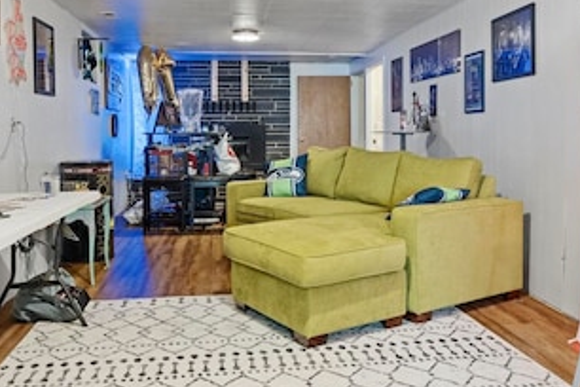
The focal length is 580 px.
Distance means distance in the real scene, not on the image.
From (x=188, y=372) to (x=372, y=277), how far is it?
110 centimetres

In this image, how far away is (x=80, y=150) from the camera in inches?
225

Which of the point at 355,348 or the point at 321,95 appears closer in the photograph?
the point at 355,348

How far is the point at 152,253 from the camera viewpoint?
5.40 meters

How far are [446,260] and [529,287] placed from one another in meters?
0.96

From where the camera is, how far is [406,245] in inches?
132

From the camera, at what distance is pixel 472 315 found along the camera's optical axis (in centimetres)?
360

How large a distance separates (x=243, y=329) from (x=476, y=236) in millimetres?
1522

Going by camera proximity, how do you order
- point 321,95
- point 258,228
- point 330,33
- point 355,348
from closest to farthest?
point 355,348 < point 258,228 < point 330,33 < point 321,95

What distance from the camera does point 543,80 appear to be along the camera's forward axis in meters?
3.72

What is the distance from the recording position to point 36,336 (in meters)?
3.27

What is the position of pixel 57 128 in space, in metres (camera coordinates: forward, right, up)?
(4.93, -1.99, 0.57)

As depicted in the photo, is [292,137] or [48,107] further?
[292,137]

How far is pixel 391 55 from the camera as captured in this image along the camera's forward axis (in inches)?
278

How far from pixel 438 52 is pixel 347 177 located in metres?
1.50

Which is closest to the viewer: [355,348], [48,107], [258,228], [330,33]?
[355,348]

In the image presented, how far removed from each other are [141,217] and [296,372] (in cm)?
474

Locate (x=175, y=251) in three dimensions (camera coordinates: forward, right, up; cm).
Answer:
(548, -107, -53)

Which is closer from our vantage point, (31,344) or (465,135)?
(31,344)

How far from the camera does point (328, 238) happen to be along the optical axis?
3288mm

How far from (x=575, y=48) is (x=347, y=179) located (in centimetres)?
241

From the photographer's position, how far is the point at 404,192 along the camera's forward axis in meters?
4.60

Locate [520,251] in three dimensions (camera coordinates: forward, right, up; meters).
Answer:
(3.89, 1.53, -0.37)
